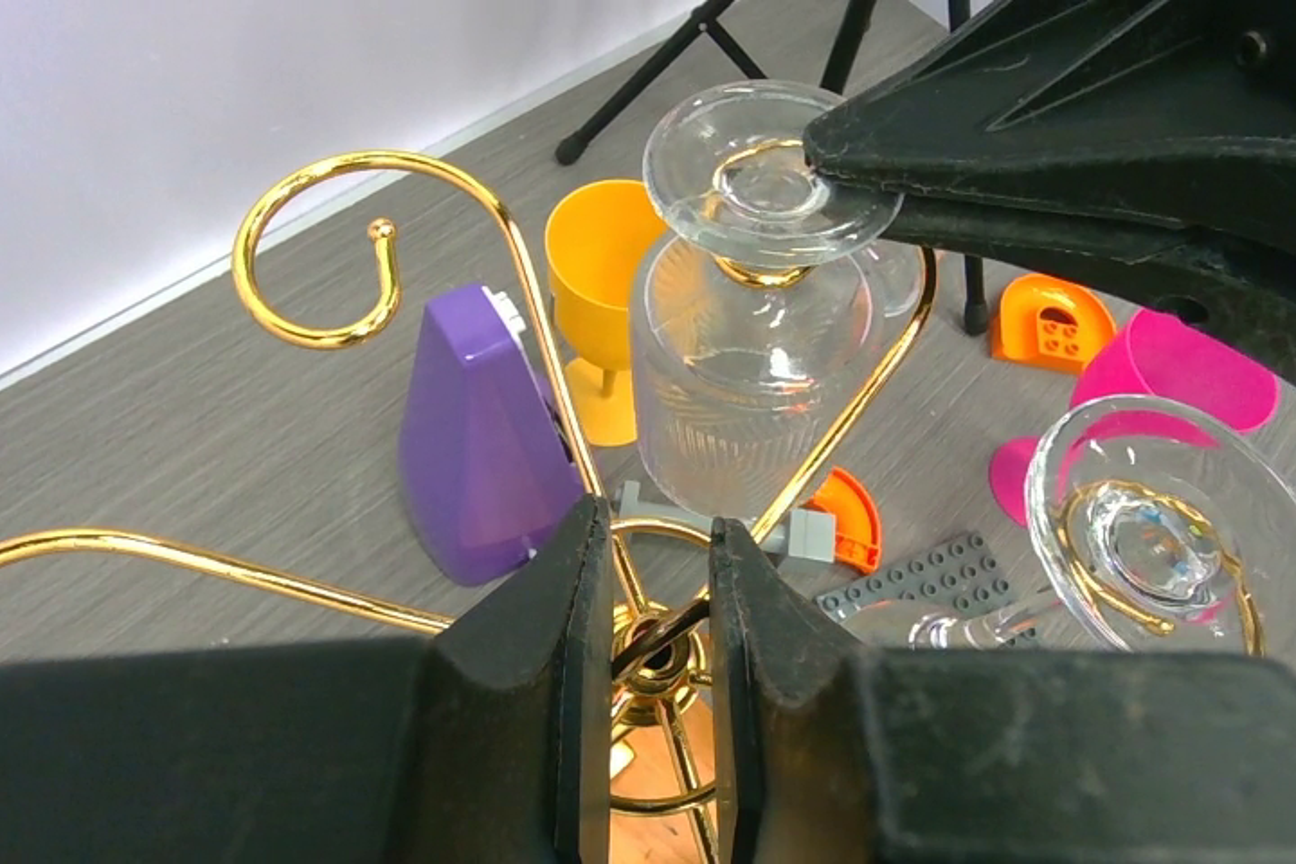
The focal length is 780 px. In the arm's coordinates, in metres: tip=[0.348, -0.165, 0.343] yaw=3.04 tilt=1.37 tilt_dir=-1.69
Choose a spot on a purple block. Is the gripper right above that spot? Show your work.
Purple block: pixel (485, 467)
Spot straight below the gripper: (612, 746)
Error right in the picture ≈ -0.069 m
Error up in the picture ≈ 0.108 m
Picture right, in the arm's axes = (cos(yaw), sin(yaw)) = (cos(3.04), sin(3.04)) = (-0.995, 0.101)
Picture up, in the arm's axes = (-sin(yaw), cos(yaw)) = (-0.101, -0.995)
Move = error right × picture right + error up × picture up = -0.069 × (-0.995, 0.101) + 0.108 × (-0.101, -0.995) = (0.058, -0.114) m
New position = tip + move = (0.348, -0.165) + (0.058, -0.114) = (0.406, -0.279) m
Length of the move = √(0.058² + (-0.114)²) = 0.128 m
Lined up (within 0.02 m)? 0.128 ≥ 0.02, so no
